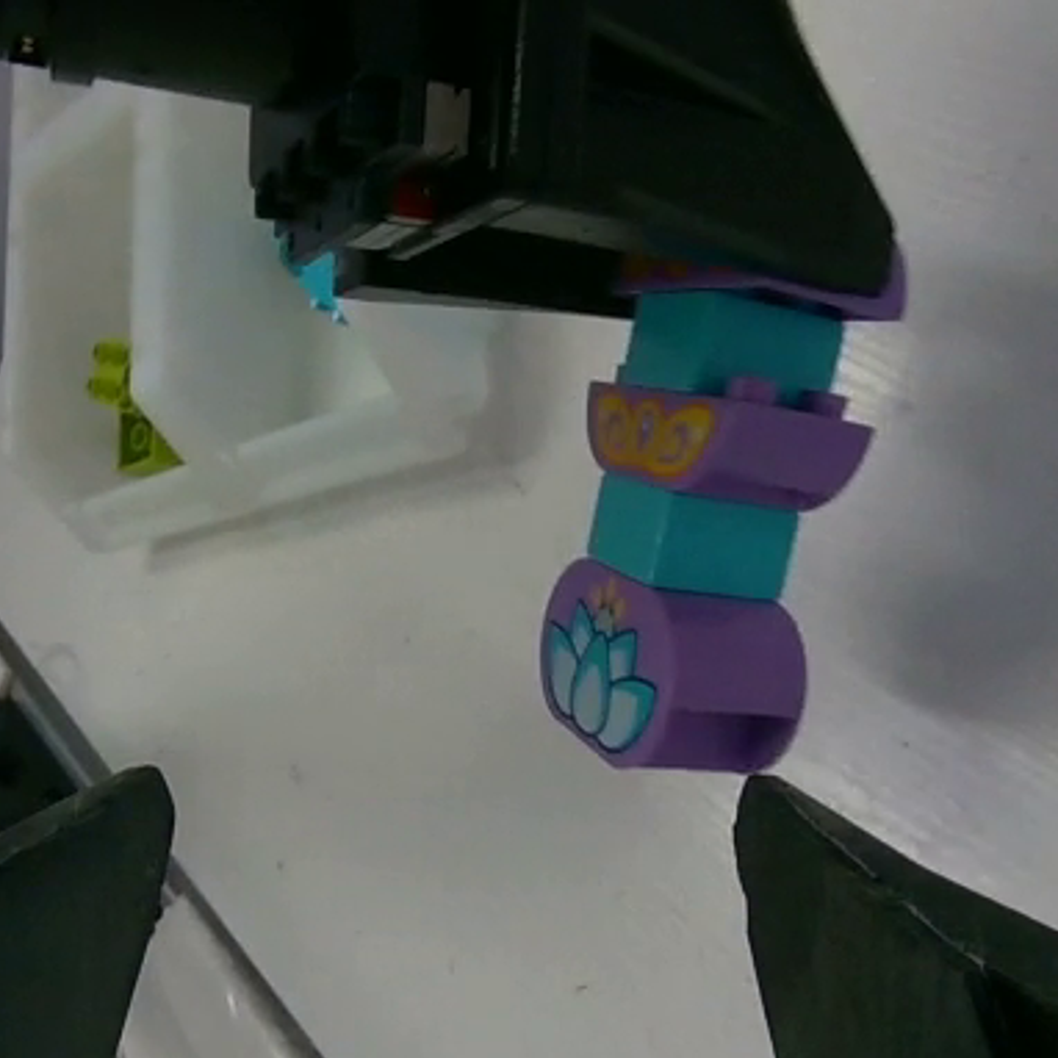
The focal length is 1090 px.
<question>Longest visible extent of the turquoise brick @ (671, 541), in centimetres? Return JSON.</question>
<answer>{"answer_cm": 4.2}</answer>
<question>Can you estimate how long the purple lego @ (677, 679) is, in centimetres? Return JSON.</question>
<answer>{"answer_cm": 5.9}</answer>
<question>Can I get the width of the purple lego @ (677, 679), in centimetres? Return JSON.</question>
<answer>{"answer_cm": 3.4}</answer>
